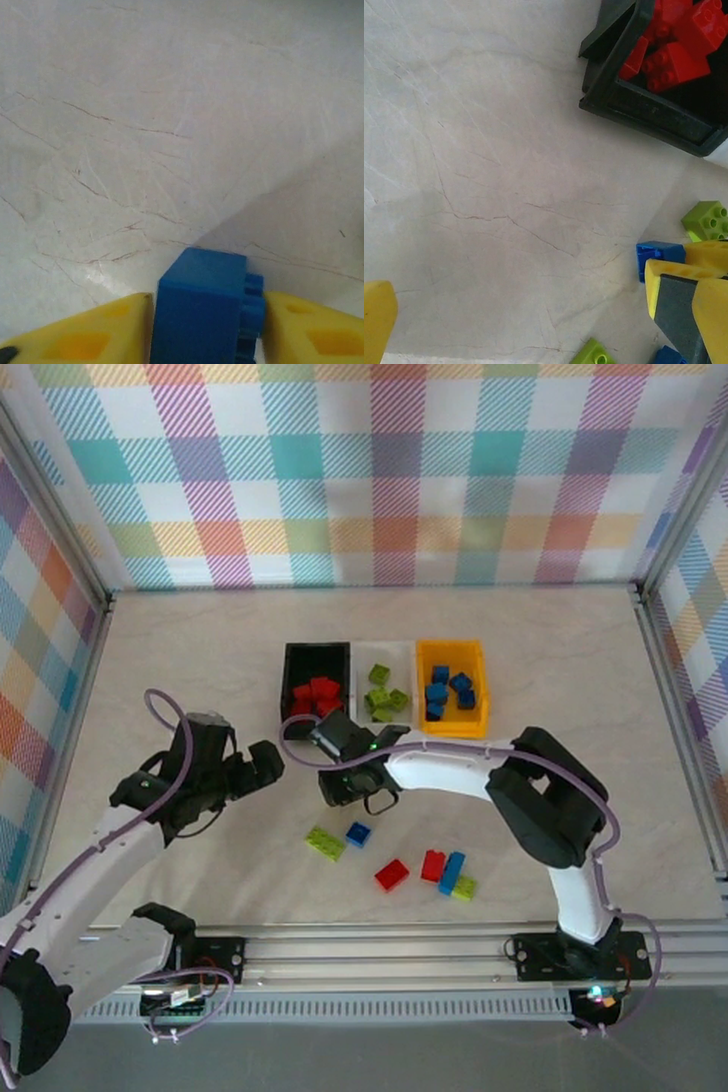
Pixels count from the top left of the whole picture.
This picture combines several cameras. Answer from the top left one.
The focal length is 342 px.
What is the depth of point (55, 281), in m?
0.115
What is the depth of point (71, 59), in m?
0.109
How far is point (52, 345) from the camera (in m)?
0.064
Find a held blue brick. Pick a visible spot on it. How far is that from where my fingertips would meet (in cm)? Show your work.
Where the fingertips would meet: pixel (207, 309), depth ≈ 9.3 cm
Held blue brick: pixel (202, 337), depth ≈ 7.4 cm
Forward = object depth - fingertip depth = 7.4 - 9.3 = -1.9 cm
Right of the fingertips ≈ -0.1 cm
Down from the fingertips ≈ -0.1 cm
Total distance = sqrt(forward^2 + right^2 + down^2) = sqrt((-1.9)^2 + (-0.1)^2 + (-0.1)^2) = 1.9 cm
